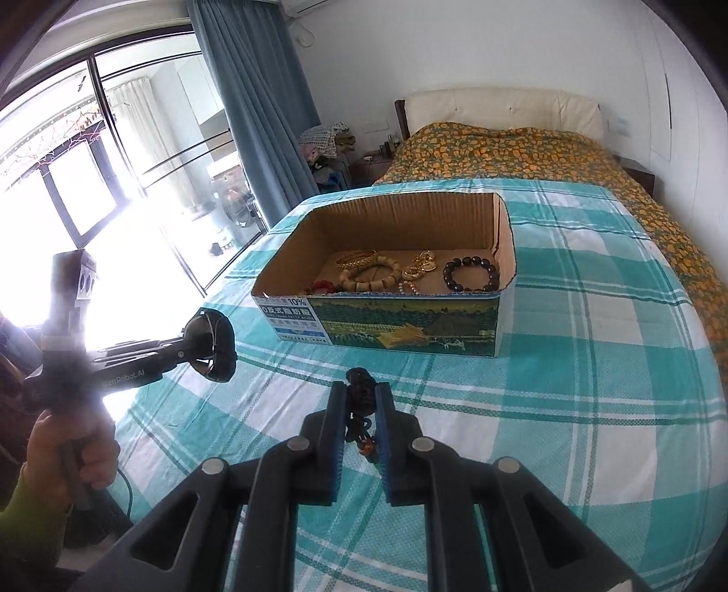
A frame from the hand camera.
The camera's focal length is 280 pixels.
quick q: pixel (387, 358) under 0.4 m from the cam? Answer in JSON.
=> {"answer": true}
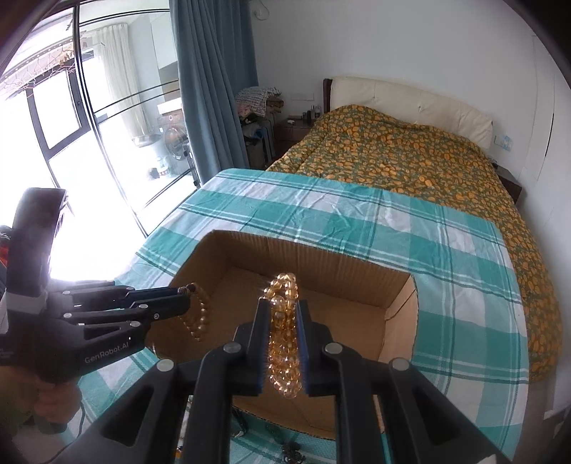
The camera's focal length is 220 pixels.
quick q: pixel (399, 132) under 3 m from the cam? Answer in JSON.
=> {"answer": true}
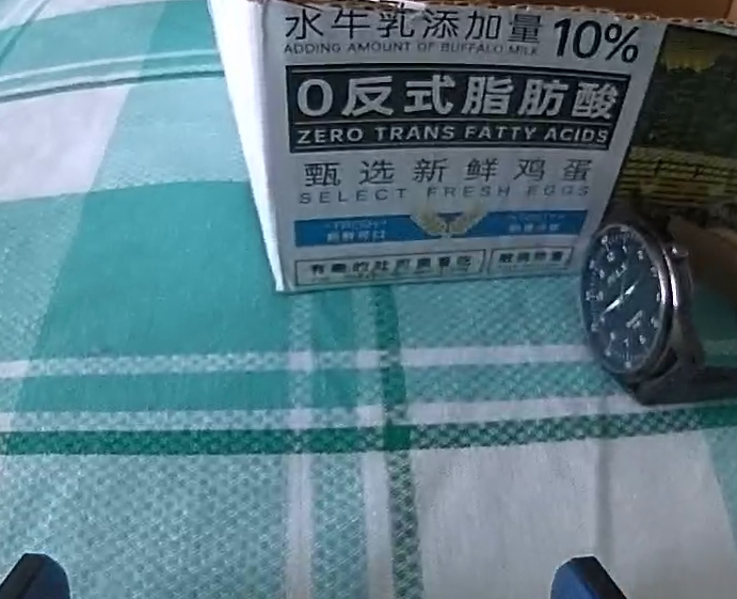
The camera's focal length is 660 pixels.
quick q: pixel (99, 156) under 0.09 m from the cam? Answer in JSON.
=> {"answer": false}
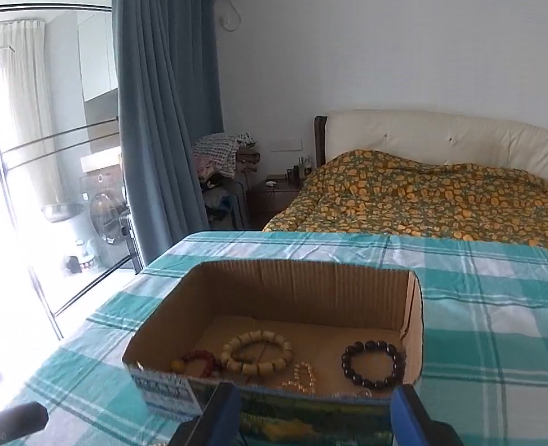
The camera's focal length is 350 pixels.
quick q: pixel (44, 221) under 1 m from the cam? Answer in JSON.
=> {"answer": false}
